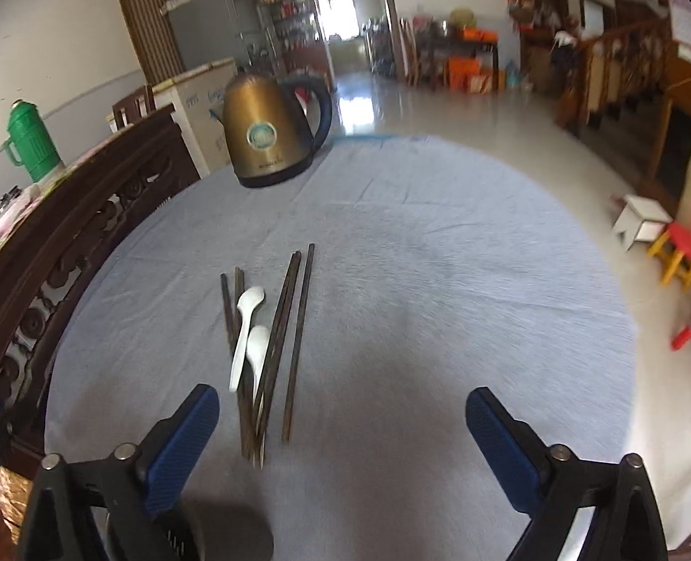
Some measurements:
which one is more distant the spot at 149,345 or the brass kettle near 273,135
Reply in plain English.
Between the spot at 149,345 and the brass kettle near 273,135, the greater distance from the camera belongs to the brass kettle near 273,135.

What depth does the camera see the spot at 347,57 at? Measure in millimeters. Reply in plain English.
Relative to the camera, the spot at 347,57 sits at a depth of 3744 millimeters.

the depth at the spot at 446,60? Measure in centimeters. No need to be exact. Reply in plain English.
In this image, the depth of the spot at 446,60 is roughly 307 centimeters.

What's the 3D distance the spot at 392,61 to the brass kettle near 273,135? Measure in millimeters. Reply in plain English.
distance from the spot at 392,61 to the brass kettle near 273,135 is roughly 4442 millimeters

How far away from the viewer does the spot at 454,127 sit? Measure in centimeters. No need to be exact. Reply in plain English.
The estimated depth of the spot at 454,127 from the camera is 220 centimeters.

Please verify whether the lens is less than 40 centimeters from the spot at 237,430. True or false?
true

